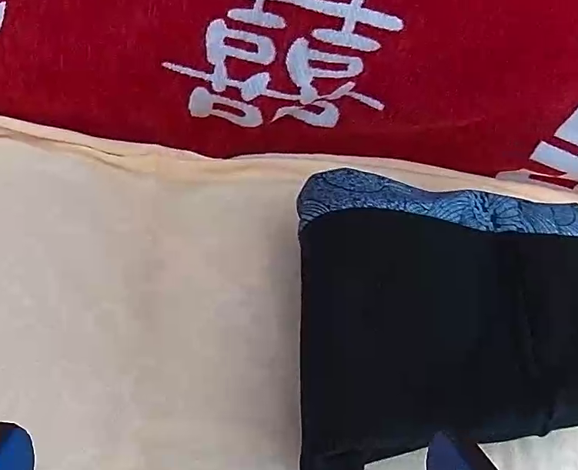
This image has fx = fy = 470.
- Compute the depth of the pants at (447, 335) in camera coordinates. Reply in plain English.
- I'd estimate 300 millimetres.
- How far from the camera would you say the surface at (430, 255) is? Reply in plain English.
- 327 millimetres, roughly.
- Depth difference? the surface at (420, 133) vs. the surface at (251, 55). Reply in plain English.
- 61 millimetres, approximately.
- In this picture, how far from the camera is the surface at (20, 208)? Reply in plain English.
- Maybe 358 millimetres.
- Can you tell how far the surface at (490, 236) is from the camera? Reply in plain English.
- Close to 354 millimetres.
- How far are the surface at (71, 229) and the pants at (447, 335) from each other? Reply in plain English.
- Approximately 304 millimetres.
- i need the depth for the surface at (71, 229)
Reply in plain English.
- Maybe 365 millimetres.
